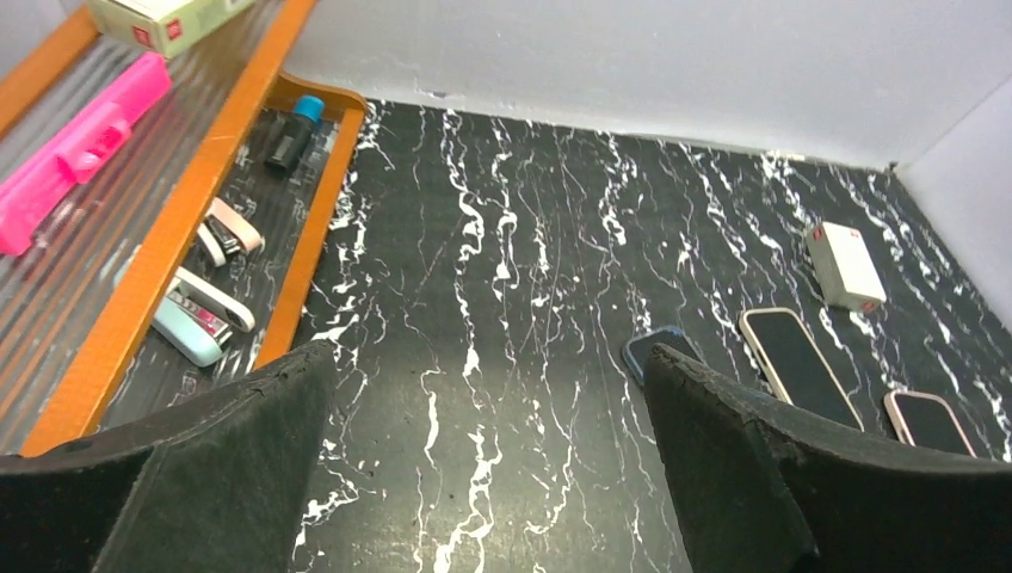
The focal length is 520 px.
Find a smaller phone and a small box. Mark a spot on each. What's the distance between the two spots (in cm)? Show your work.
Smaller phone: pixel (921, 417), depth ~ 53.3 cm
Small box: pixel (841, 259), depth ~ 61.6 cm
Offset across the image ~ 17.2 cm
Depth offset = 61.6 - 53.3 = 8.3 cm
Total distance = sqrt(offset across the image**2 + depth offset**2) = sqrt(17.2**2 + 8.3**2) = 19.1 cm
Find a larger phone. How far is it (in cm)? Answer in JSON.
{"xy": [778, 337], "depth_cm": 55.0}
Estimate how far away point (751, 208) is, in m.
0.684
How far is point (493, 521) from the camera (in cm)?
39.1
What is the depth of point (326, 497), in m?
0.373
